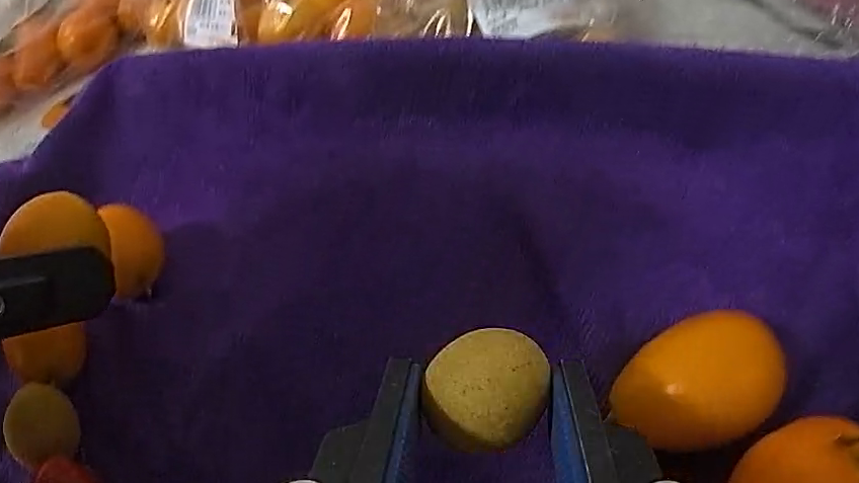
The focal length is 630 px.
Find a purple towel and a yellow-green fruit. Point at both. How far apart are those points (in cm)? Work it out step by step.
Purple towel: at (352, 210), depth ≈ 20.9 cm
Yellow-green fruit: at (486, 383), depth ≈ 11.0 cm
Gap in the image plane ≈ 5.6 cm
Depth gap = 20.9 - 11.0 = 9.9 cm
Total distance = sqrt(gap in the image plane^2 + depth gap^2) = sqrt(5.6^2 + 9.9^2) = 11.4 cm
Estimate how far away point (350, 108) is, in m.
0.226
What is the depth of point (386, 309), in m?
0.182
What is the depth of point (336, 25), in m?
0.259
